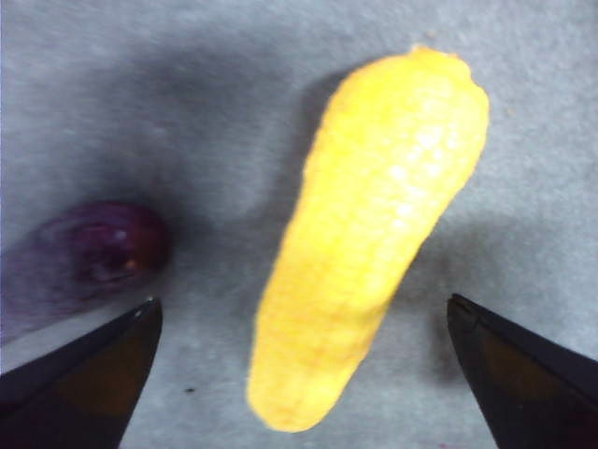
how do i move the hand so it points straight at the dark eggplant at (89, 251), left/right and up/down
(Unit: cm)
Left by 7.8 centimetres / up by 0.9 centimetres
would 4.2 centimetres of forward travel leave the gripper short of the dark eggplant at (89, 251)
No
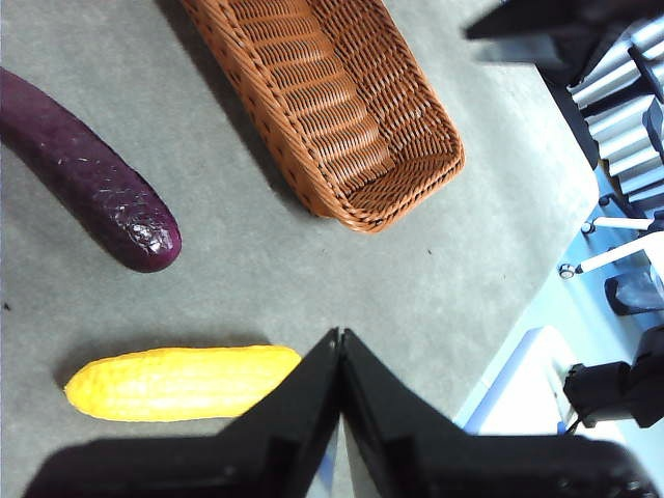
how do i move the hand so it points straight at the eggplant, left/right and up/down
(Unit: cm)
Left by 13.5 centimetres / up by 2.2 centimetres
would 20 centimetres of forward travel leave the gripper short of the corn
No
